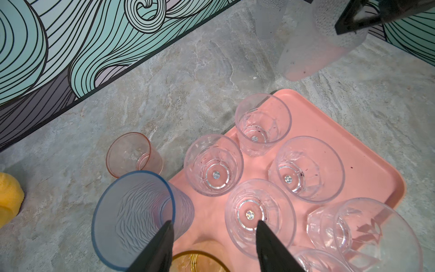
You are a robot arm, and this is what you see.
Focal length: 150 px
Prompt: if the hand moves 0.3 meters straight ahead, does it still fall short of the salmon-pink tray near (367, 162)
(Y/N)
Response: N

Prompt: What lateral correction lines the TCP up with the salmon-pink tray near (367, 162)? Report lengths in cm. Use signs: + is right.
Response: 28.4

